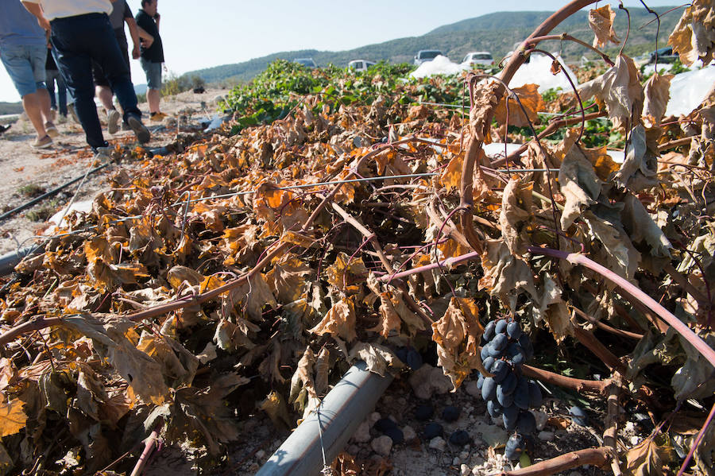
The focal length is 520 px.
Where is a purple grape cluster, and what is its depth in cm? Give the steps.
Position in the image: (508, 382)
Edges: (500, 320), (518, 458)
Size in pixels = sqrt((518 - 500)^2 + (458 - 320)^2) = 139 px
True size: about 20.8 cm
Depth = focal length * true size / size in pixels = 520 * 20.8 / 139 = 77.8 cm
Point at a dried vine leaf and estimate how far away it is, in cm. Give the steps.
Position in the image: (459, 340)
Edges: (455, 390), (459, 297)
Size in pixels = sqrt((459 - 455)^2 + (390 - 297)^2) = 93 px
True size: about 14.1 cm
Depth = focal length * true size / size in pixels = 520 * 14.1 / 93 = 78.8 cm
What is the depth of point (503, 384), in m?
0.769
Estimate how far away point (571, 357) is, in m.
0.947
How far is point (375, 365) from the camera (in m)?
0.884
